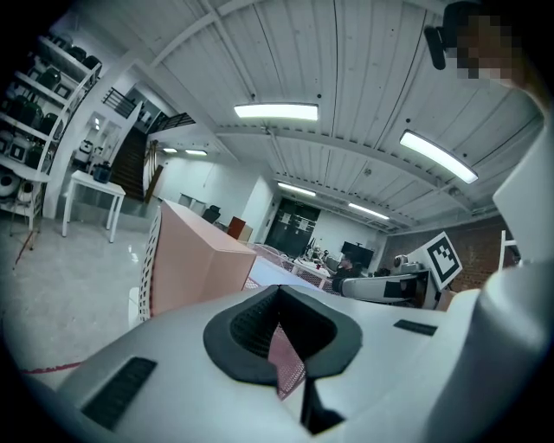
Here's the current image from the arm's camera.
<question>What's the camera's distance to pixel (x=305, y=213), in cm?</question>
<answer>459.7 centimeters</answer>
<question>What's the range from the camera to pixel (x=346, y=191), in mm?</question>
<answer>3532 millimeters</answer>
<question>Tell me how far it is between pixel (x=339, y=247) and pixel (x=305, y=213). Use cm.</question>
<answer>174.1 centimeters</answer>
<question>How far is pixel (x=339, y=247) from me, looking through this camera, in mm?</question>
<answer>4351 millimeters</answer>
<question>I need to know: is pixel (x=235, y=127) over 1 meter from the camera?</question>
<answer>Yes</answer>
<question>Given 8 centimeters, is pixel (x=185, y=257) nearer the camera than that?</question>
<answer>No</answer>
